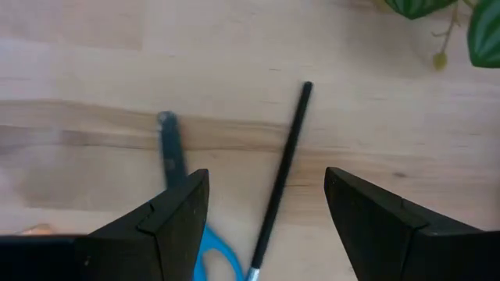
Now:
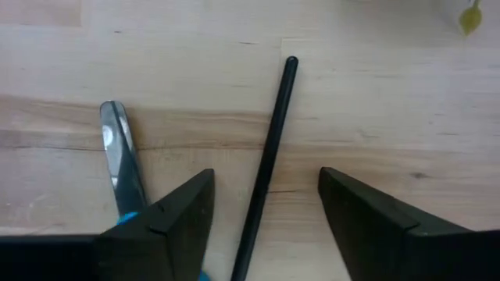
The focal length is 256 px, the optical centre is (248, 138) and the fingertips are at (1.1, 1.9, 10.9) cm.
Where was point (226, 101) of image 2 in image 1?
[255, 115]
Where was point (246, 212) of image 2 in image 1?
[268, 202]
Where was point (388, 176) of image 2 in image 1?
[377, 175]
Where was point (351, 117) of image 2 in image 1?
[349, 129]
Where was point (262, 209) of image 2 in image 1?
[279, 200]
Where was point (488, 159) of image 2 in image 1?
[452, 164]
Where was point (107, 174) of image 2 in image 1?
[158, 169]
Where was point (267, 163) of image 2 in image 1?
[285, 163]
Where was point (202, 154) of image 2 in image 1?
[235, 154]
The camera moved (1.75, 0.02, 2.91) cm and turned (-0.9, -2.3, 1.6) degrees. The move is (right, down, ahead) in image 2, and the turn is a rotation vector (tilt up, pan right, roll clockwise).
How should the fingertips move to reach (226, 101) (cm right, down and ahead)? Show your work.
Match in image 1: (255, 115)
Lens distortion: small
Corrected for the turn = (255, 115) rotated by (0.9, 2.3, -1.6) degrees = (265, 111)
Parallax in x = 265 - 226 = 39 px
Pixels from centre = 265 - 248 = 17 px
Depth = (focal length * move right - pixels from centre * move ahead) / parallax = (256 * 1.75 - 17 * 2.91) / 39 = (448 - 49.47) / 39 = 398.53 / 39 = 10.2 cm
Right of the camera = (x - centre x) * depth / focal length = (226 - 248) * 10.2 / 256 = -0.9 cm
Down from the camera = (y - centre y) * depth / focal length = (101 - 138) * 10.2 / 256 = -1.5 cm
Offset = (right, down, depth) - fingertips = (-0.9, -1.5, 10.2) - (1.1, 1.9, 10.9) = (-2.0, -3.4, -0.7) cm
Is that point where the fingertips would close? no
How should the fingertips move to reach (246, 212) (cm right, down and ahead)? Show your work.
Match in image 1: (268, 202)
Lens distortion: small
Corrected for the turn = (268, 202) rotated by (0.9, 2.3, -1.6) degrees = (280, 197)
Parallax in x = 280 - 246 = 34 px
Pixels from centre = 280 - 248 = 32 px
Depth = (focal length * move right - pixels from centre * move ahead) / parallax = (256 * 1.75 - 32 * 2.91) / 34 = (448 - 93.12) / 34 = 354.88 / 34 = 10.4 cm
Right of the camera = (x - centre x) * depth / focal length = (246 - 248) * 10.4 / 256 = -0.1 cm
Down from the camera = (y - centre y) * depth / focal length = (212 - 138) * 10.4 / 256 = 3.0 cm
Offset = (right, down, depth) - fingertips = (-0.1, 3.0, 10.4) - (1.1, 1.9, 10.9) = (-1.2, 1.1, -0.5) cm
Is that point where the fingertips would close? yes
